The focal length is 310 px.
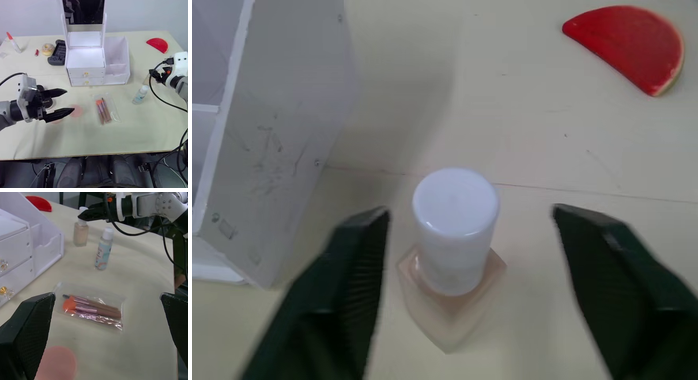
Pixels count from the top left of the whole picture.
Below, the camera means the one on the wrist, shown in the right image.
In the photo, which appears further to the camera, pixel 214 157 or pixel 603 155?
pixel 603 155

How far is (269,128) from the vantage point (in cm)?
14.6

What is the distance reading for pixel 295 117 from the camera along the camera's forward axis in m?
0.17

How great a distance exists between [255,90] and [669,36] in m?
0.35

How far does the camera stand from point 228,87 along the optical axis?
117mm

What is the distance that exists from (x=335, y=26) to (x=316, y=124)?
2.73 inches

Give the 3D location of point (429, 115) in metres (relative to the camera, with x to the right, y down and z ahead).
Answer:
(-0.013, -0.059, 0.262)

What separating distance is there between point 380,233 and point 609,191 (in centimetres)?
18.3

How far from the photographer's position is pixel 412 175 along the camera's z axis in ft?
0.74

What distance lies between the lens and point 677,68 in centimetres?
28.1

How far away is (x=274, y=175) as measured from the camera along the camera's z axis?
157 millimetres

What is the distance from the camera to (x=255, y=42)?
0.13 meters

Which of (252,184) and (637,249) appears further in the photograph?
(252,184)

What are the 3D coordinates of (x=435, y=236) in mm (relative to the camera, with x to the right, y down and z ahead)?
(-3, 14, 85)

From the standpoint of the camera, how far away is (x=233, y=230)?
0.13m

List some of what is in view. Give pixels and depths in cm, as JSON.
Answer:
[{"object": "beige bottle", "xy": [452, 262], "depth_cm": 9.4}]
